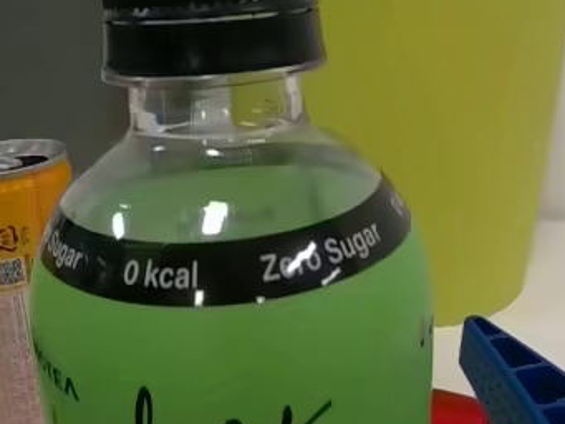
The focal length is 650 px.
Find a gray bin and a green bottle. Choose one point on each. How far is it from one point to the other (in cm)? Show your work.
Gray bin: at (9, 32), depth ≈ 39.0 cm
Green bottle: at (234, 353), depth ≈ 7.5 cm
Offset in the image plane ≈ 16.2 cm
Depth offset = 39.0 − 7.5 = 31.5 cm
Straight-line distance = √(offset in the image plane² + depth offset²) = √(16.2² + 31.5²) = 35.4 cm
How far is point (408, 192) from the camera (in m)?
0.34
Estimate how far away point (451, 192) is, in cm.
33.8
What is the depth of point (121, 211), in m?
0.08
